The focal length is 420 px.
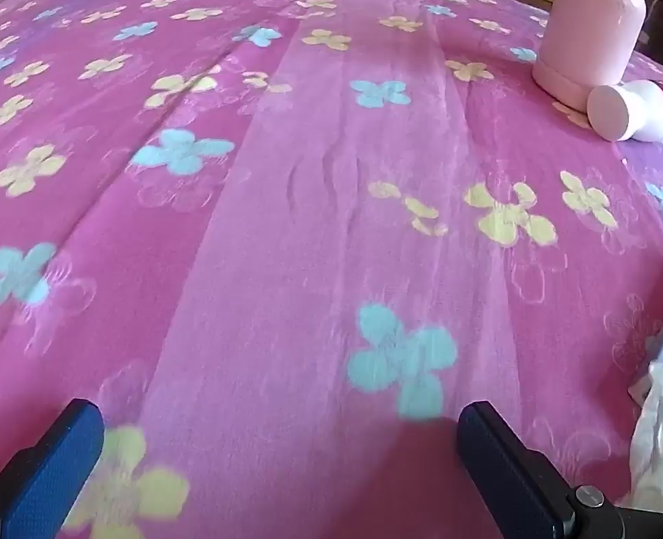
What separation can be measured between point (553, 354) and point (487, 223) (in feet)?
0.21

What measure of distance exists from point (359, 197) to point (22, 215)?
0.494 feet

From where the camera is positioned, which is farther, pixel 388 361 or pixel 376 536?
pixel 388 361

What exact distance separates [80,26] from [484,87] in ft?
1.22

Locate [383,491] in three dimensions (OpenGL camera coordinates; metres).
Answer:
(0.015, -0.060, -0.103)

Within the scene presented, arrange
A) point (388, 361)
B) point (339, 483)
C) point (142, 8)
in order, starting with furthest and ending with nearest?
point (142, 8)
point (388, 361)
point (339, 483)

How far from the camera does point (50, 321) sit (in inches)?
4.80

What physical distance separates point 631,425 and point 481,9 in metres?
0.47

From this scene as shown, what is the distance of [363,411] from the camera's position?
0.382 ft

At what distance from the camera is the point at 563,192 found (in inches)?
7.62

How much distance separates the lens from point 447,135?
0.21 meters

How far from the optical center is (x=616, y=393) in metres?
0.13

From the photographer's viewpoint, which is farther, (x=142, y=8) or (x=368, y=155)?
(x=142, y=8)

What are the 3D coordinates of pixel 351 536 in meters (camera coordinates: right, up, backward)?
(0.007, -0.069, -0.094)

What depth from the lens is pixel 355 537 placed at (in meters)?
0.09

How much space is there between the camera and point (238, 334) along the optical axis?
12.8cm

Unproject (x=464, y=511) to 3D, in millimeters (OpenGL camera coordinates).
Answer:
(39, -67, -100)

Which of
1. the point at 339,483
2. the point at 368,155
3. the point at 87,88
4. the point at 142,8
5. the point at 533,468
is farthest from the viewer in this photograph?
the point at 142,8

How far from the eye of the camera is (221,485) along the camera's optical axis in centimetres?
9.9

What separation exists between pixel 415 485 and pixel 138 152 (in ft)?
0.59

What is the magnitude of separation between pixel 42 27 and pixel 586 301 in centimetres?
53.1

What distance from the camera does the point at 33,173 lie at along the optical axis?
0.17 meters

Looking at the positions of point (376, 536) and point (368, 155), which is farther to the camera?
point (368, 155)
